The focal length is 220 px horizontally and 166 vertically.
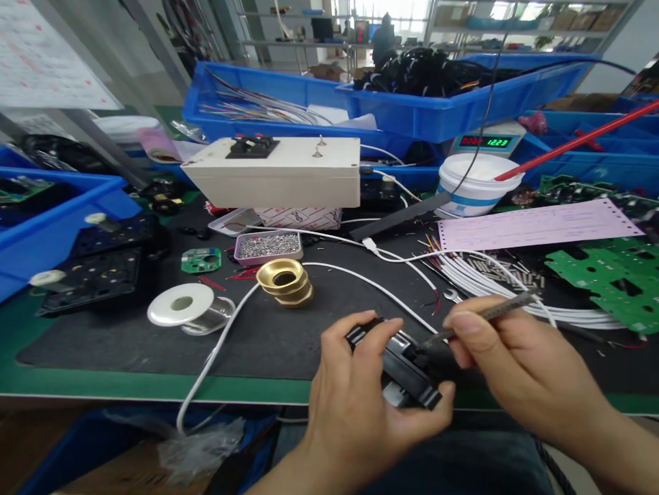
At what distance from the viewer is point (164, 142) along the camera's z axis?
1.596ft

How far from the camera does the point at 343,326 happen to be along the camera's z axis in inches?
6.94

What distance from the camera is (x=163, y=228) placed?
0.42 metres

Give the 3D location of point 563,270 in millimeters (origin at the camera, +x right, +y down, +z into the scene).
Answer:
(320, 42, 256)

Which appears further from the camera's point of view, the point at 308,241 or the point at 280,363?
the point at 308,241

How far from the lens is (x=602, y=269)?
24.2 centimetres

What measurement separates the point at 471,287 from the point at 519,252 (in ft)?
0.41

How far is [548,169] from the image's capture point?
1.194ft

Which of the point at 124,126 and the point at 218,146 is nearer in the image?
the point at 218,146

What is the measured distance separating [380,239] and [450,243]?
117 mm

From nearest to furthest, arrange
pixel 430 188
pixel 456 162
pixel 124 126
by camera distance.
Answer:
pixel 456 162, pixel 430 188, pixel 124 126

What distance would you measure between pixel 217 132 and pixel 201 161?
20.4 centimetres

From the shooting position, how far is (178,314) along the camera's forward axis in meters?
0.25

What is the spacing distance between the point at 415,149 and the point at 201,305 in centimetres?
56.3

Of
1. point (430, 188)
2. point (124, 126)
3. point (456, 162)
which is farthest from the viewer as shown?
point (124, 126)

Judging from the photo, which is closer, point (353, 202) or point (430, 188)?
point (353, 202)

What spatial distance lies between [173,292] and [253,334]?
103mm

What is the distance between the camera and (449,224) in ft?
1.22

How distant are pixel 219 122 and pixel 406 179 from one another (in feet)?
1.14

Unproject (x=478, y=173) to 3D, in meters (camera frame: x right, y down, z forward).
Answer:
(0.270, -0.179, 0.370)

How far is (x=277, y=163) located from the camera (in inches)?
10.59

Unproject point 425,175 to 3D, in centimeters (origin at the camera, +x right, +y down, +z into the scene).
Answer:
(19.8, -19.7, 43.8)

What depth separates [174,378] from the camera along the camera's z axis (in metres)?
0.25
